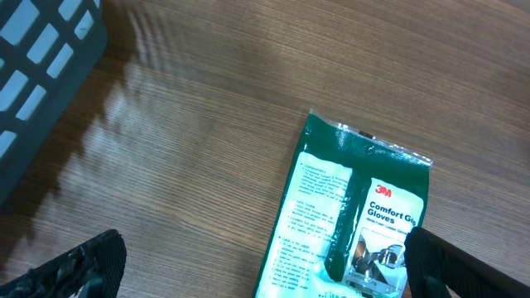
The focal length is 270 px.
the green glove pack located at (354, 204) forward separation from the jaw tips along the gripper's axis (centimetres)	12
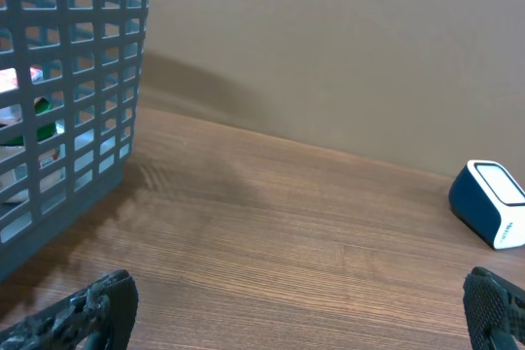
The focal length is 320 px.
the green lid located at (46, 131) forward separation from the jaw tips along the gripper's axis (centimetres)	16
